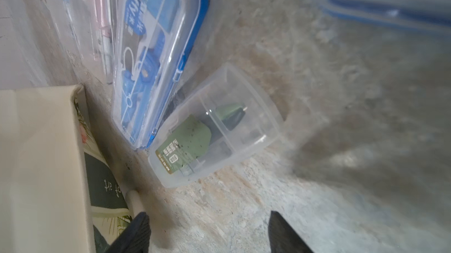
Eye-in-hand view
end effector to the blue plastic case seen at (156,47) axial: 53 mm
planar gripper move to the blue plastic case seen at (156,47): left: 31 mm; up: 71 mm
